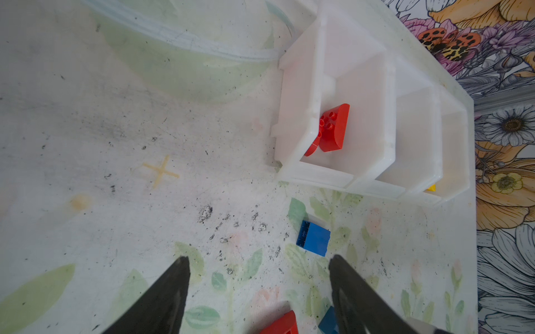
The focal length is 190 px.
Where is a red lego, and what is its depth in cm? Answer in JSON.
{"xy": [333, 128], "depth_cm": 24.4}
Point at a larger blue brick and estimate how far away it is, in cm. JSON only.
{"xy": [313, 237], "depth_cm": 23.3}
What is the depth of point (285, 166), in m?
0.192
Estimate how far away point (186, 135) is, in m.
0.190
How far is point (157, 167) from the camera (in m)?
0.176
